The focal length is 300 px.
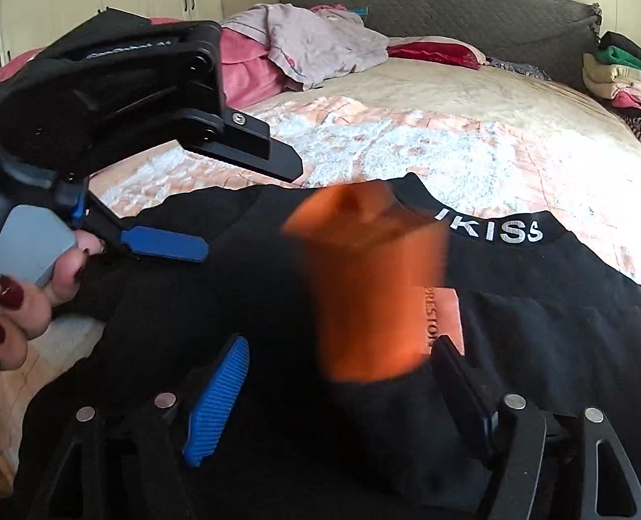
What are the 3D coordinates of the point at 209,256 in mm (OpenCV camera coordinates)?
(-78, -3, 202)

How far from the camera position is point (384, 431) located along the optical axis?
0.370 feet

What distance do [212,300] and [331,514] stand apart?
0.134 metres

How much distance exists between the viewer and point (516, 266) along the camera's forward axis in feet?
0.580

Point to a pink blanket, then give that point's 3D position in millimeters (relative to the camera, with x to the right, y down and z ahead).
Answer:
[244, 73], at (-182, -430, 589)

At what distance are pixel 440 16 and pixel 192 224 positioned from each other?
1887mm

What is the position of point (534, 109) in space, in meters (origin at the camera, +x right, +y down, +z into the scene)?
(0.522, -0.379, 0.540)

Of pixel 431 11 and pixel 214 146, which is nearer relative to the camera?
pixel 214 146

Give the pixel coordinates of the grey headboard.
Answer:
(441, 5)

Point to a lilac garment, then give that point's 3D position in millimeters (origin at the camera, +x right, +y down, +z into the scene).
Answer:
(323,44), at (-2, -649, 741)

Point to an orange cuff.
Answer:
[367,284]

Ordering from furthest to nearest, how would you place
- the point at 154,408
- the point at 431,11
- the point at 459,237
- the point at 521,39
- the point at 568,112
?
the point at 431,11 > the point at 521,39 > the point at 568,112 > the point at 459,237 > the point at 154,408

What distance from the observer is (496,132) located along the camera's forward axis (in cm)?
38.6

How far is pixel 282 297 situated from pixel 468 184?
0.752 ft

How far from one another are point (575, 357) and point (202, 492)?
0.684 ft

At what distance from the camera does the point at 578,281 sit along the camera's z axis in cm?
15.9

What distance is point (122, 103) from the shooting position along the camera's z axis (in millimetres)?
72

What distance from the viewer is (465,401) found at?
74 mm

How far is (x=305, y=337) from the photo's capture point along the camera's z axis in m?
0.152

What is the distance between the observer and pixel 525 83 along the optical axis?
2.704 feet

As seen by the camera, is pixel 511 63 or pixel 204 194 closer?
pixel 204 194
